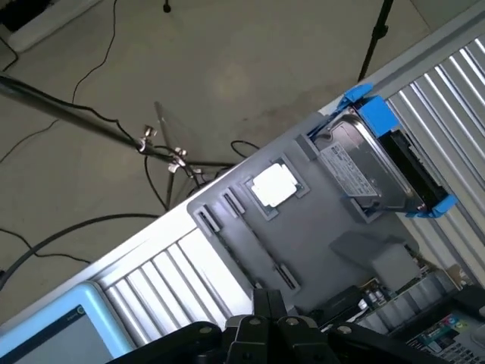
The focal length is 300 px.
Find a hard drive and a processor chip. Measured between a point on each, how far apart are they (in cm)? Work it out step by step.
Hard drive: pixel (371, 162), depth ≈ 24.2 cm
Processor chip: pixel (274, 184), depth ≈ 35.6 cm
Offset across the image ≈ 6.9 cm
Depth offset = 35.6 - 24.2 = 11.4 cm
Straight-line distance = √(offset across the image² + depth offset²) = √(6.9² + 11.4²) = 13.3 cm
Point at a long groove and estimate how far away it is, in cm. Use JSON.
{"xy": [260, 243], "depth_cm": 36.1}
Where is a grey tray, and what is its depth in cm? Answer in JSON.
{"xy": [317, 243], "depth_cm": 36.6}
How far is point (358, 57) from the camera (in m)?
1.25
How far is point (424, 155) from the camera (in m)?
0.38
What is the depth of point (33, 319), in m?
0.34
